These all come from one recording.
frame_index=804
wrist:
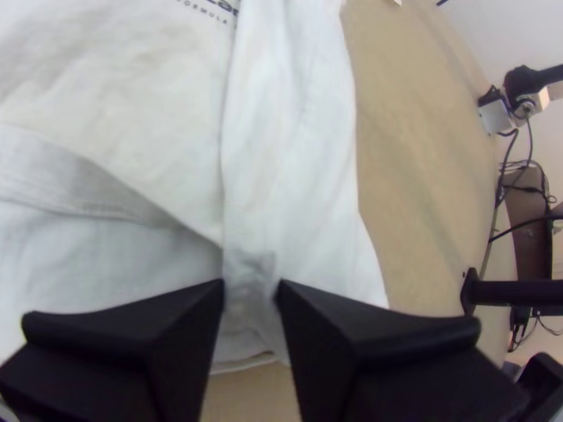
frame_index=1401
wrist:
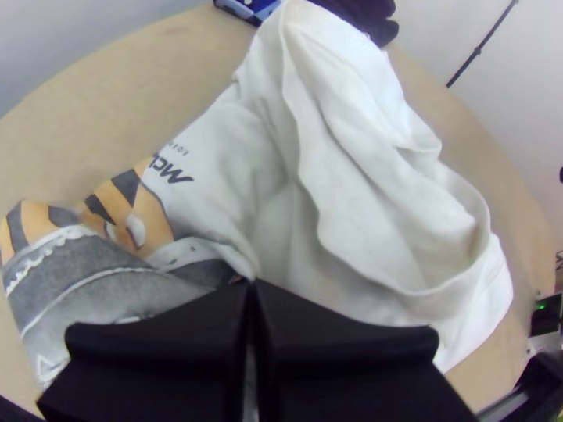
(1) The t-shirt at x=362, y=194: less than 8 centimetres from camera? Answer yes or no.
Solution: no
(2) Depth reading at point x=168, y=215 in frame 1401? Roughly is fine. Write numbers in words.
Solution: thirteen centimetres
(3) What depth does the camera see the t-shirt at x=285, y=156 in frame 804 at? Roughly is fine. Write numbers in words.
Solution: fourteen centimetres
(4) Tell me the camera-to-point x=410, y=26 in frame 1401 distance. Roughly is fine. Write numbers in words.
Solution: one hundred seven centimetres
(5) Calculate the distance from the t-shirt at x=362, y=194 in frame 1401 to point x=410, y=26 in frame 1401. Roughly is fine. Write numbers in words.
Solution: one hundred fifty-one centimetres
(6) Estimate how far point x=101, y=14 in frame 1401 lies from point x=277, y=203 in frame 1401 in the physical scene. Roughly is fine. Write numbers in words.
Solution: forty-one centimetres
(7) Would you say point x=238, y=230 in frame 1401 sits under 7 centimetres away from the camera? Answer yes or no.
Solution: no
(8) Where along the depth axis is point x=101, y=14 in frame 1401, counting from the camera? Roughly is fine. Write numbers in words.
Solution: twenty-five centimetres
